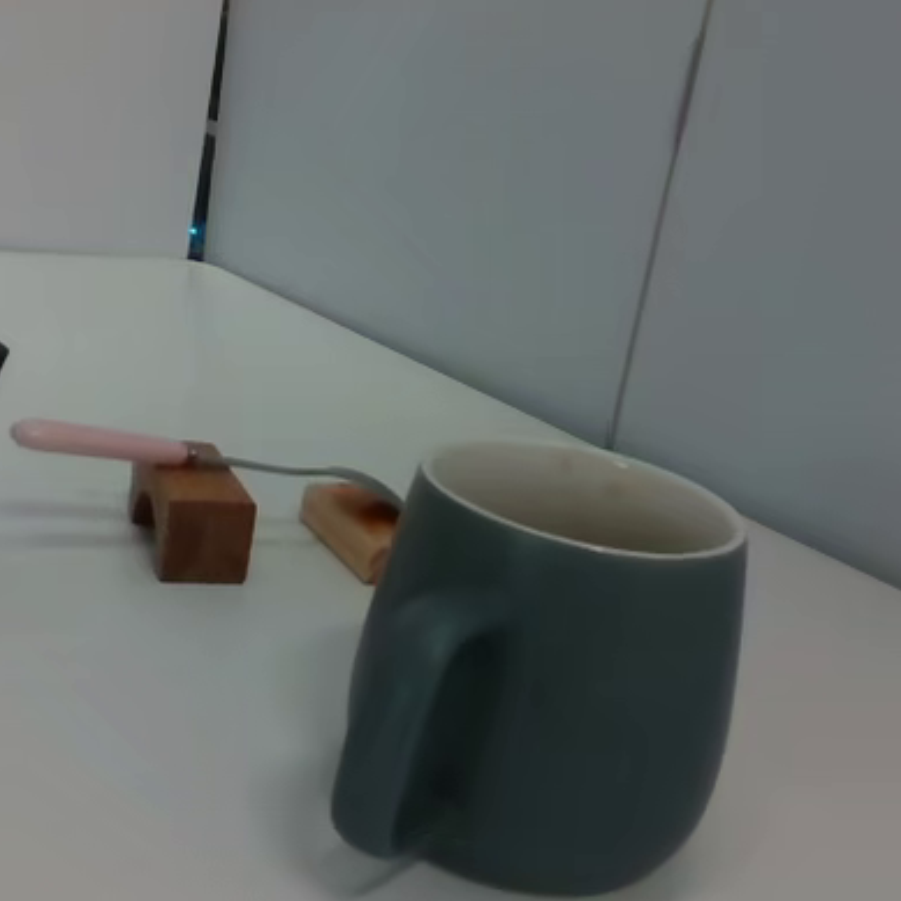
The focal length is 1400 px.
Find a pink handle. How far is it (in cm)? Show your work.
Location: (47, 436)
Endpoints: (12, 431), (189, 456)
Apparent span = √((189 − 12)² + (456 − 431)²) = 179 px
True span ≈ 6.0 cm
Distance from the camera = focal length × true span / apparent span = 1400 × 6.0 / 179 = 46.9 cm
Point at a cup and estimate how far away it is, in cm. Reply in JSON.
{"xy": [540, 698], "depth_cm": 30.4}
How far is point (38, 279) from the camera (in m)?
0.848
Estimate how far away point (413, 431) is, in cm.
67.0
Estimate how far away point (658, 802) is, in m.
0.314
